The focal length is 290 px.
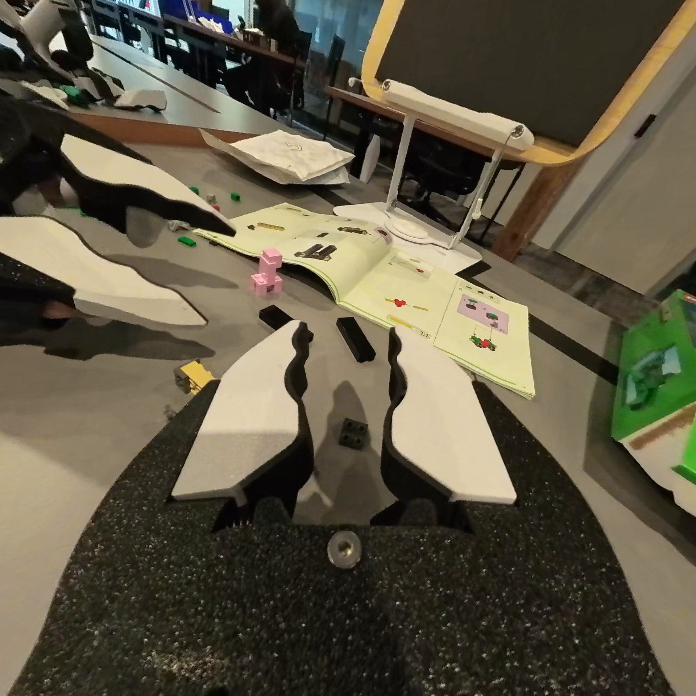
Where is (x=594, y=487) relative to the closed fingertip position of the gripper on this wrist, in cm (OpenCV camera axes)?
(17.7, 11.0, 6.6)

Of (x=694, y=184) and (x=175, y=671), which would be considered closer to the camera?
(x=175, y=671)

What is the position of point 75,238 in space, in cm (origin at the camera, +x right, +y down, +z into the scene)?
(-12.8, -5.2, 13.8)

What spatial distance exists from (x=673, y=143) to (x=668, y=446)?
3.650 meters

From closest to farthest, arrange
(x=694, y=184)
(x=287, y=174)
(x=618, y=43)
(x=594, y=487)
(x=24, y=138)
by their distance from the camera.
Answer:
(x=24, y=138) < (x=594, y=487) < (x=618, y=43) < (x=287, y=174) < (x=694, y=184)

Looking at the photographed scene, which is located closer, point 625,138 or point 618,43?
point 618,43

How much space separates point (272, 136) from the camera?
568 mm

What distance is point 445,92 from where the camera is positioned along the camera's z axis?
36.6 cm

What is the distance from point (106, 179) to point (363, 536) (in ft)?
0.692

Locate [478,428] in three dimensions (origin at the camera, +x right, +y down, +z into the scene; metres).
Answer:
(0.034, 0.021, 0.077)

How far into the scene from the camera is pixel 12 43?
0.616 m

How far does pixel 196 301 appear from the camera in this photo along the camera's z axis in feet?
0.809

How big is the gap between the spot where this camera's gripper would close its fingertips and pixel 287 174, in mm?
417

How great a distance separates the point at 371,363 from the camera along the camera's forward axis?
24.5 cm

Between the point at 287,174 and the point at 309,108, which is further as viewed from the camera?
the point at 309,108

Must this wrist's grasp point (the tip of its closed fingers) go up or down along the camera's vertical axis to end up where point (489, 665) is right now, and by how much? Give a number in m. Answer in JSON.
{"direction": "down", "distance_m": 0.051}

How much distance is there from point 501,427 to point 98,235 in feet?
1.204

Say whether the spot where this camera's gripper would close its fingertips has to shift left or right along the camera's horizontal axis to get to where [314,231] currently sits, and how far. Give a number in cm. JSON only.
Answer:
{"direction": "left", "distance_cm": 4.2}

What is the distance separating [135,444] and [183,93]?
959mm

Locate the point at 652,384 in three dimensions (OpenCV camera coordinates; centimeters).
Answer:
(26.0, 3.1, 24.9)

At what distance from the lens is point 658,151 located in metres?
2.426

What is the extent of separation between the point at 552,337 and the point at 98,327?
1.478 feet

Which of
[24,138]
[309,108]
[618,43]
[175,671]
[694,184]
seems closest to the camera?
[175,671]

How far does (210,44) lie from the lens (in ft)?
8.560

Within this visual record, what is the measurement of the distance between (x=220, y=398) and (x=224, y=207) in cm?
38.9

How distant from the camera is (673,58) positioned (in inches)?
86.10

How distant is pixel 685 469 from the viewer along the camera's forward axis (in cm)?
16.5
